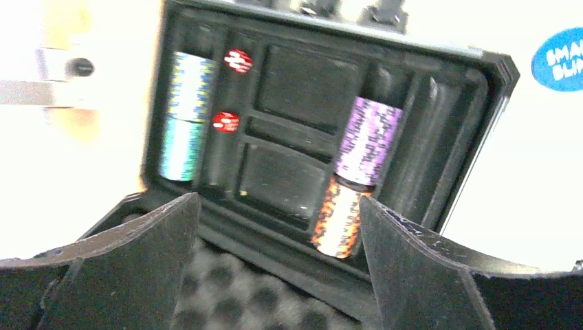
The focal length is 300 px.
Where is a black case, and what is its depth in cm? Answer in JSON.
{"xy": [446, 82], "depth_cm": 23.7}
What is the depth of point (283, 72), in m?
0.301
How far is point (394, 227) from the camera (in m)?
0.100
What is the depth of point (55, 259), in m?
0.068
